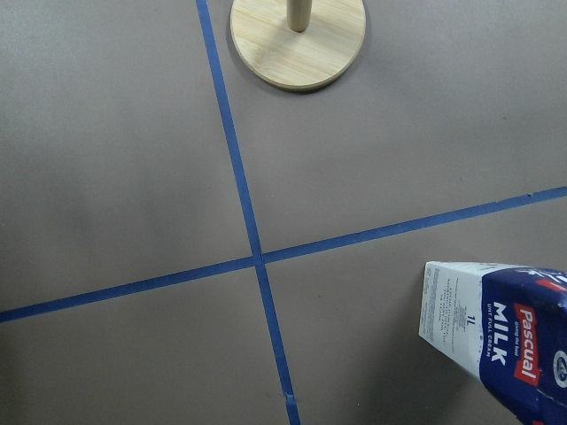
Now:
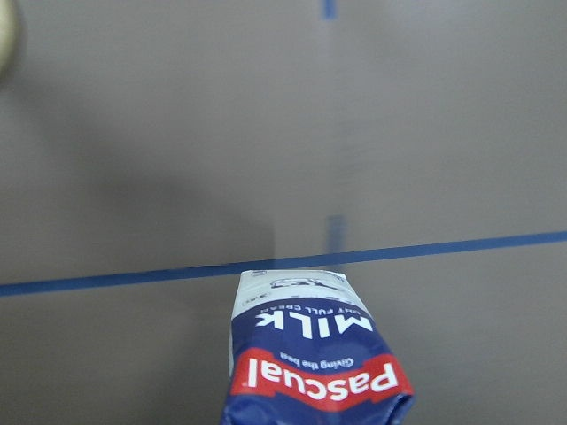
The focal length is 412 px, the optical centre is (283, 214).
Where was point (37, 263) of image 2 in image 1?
[378, 213]
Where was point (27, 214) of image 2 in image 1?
[367, 174]
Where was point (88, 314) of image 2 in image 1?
[421, 253]
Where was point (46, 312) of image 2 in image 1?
[388, 253]
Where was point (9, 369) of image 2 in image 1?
[363, 303]
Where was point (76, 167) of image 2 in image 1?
[401, 132]
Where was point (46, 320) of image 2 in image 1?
[389, 260]
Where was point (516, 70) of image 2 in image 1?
out of view
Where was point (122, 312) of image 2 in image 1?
[449, 249]
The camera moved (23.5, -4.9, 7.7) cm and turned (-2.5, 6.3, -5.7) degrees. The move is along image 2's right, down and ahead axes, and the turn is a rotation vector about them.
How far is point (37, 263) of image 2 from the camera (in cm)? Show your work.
Same point in image 1: (378, 213)
Lens distortion: small
With the camera's turn undone = (378, 213) rotated by (2.5, -6.3, 5.7) degrees = (332, 202)
Disparity in x = 332 - 37 = 295 px
Pixels from centre = 332 - 283 = 49 px
Depth = (focal length * move right - pixels from centre * move ahead) / disparity = (412 * 23.5 - 49 * 7.7) / 295 = (9682 - 377.3) / 295 = 9304.7 / 295 = 31.5 cm
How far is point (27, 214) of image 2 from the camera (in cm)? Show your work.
Same point in image 1: (367, 174)
Lens distortion: small
With the camera's turn undone = (367, 174) rotated by (2.5, -6.3, 5.7) degrees = (325, 163)
Disparity in x = 325 - 27 = 298 px
Pixels from centre = 325 - 283 = 42 px
Depth = (focal length * move right - pixels from centre * move ahead) / disparity = (412 * 23.5 - 42 * 7.7) / 298 = (9682 - 323.4) / 298 = 9358.6 / 298 = 31.4 cm
